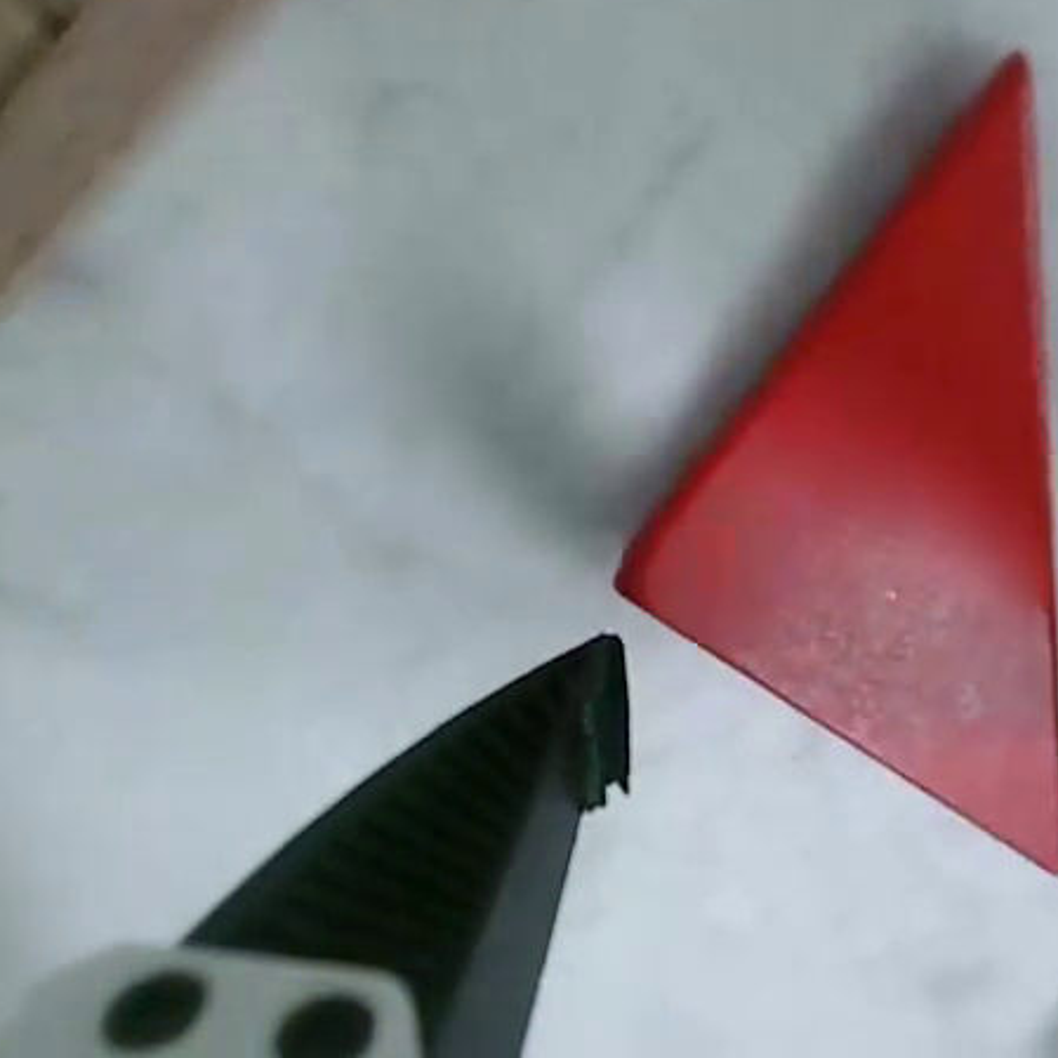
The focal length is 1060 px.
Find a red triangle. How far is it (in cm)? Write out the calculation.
Pixel: (908, 519)
Endpoints: (674, 483), (1048, 464)
Size in the image = sqrt((1048 - 674)^2 + (483 - 464)^2) = 374 px
Physical size ≈ 4.1 cm
Distance from the camera = focal length * physical size / size in the image = 1060 * 4.1 / 374 = 11.6 cm
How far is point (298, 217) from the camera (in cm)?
11.5
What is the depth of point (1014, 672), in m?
0.125
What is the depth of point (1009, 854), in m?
0.147
